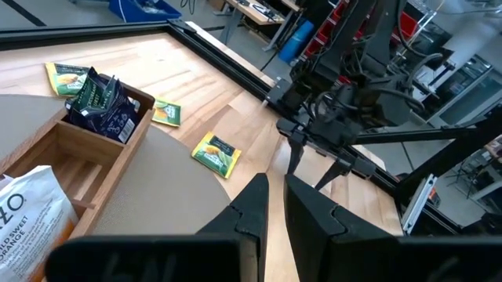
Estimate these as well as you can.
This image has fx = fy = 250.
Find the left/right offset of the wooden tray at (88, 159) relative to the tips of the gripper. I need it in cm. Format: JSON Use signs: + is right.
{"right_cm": -19.0}
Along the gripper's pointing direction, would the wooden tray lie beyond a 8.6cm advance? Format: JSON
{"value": true}
